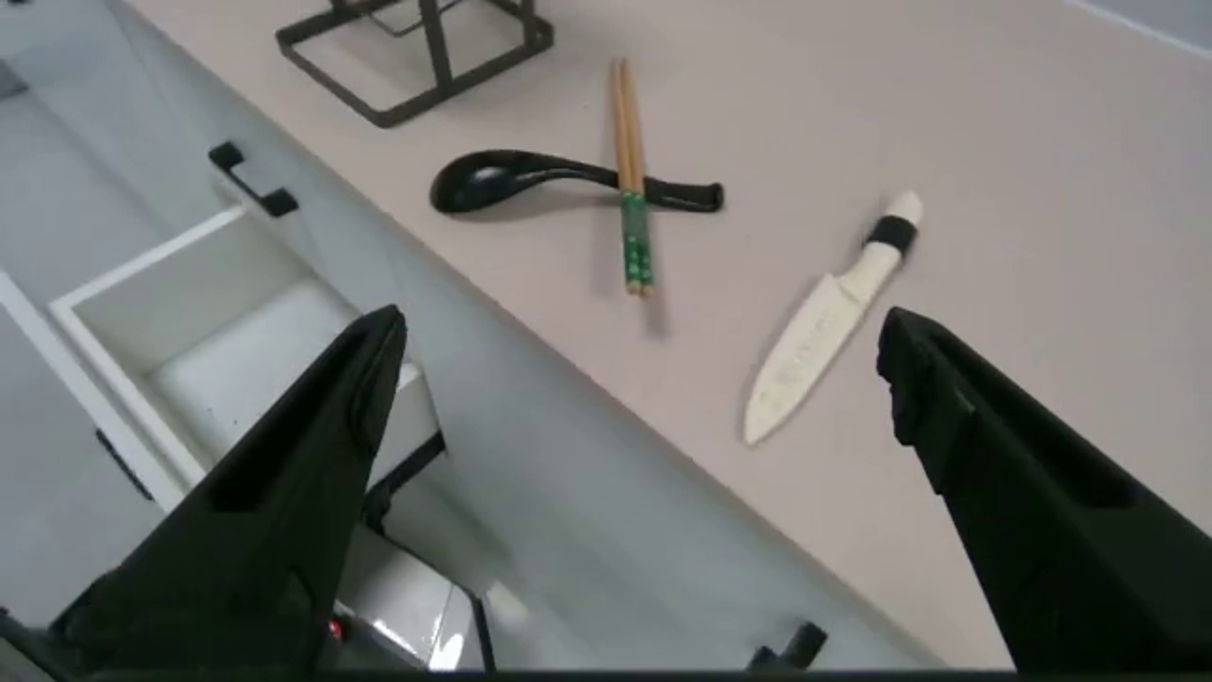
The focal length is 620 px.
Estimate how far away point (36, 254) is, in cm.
125.0
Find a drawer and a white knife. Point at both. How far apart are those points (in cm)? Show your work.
Drawer: pixel (203, 323), depth: about 74.7 cm
White knife: pixel (826, 319), depth: about 31.0 cm
Difference in the image plane: about 59.3 cm
Depth difference = 74.7 - 31.0 = 43.7 cm
Distance = sqrt(difference in the image plane^2 + depth difference^2) = sqrt(59.3^2 + 43.7^2) = 73.7 cm
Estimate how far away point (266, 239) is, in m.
0.743
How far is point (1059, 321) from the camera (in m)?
0.339
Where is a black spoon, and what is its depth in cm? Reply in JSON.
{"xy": [481, 179], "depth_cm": 33.4}
